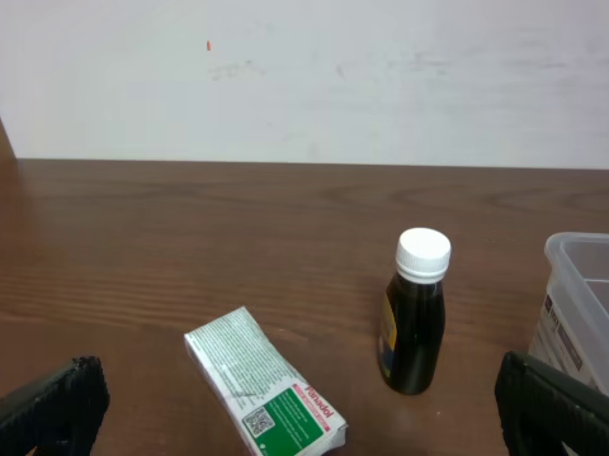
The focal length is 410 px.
Which way to the small dark bottle at (x=412, y=316) from the tool tip, left or right? -> Right.
Report the depth value at the small dark bottle at (x=412, y=316). -> 24.3 cm.
Using the camera on the wrist, should the hand be nudged up or down to point right at the green-and-white carton at (x=289, y=423)? -> Down.
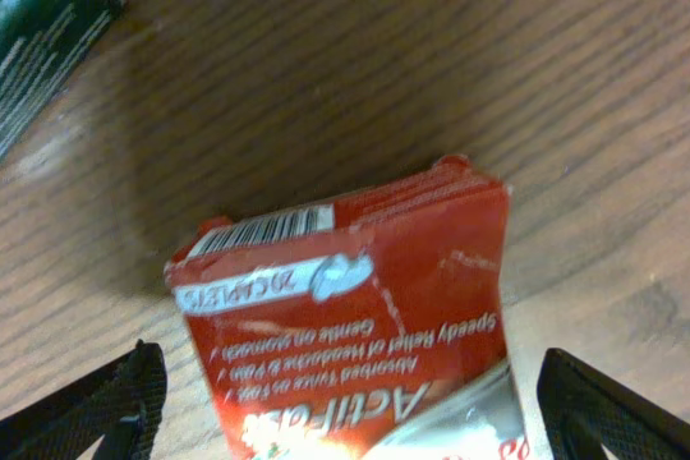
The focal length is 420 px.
Which way to the dark green box at (x=18, y=40) from the tool tip, left or right? -> Left.
Report the depth value at the packet at (x=336, y=294). -> 7.5 cm.
Using the camera on the wrist, should the hand be nudged up or down to point right at the dark green box at (x=18, y=40)? -> Up.
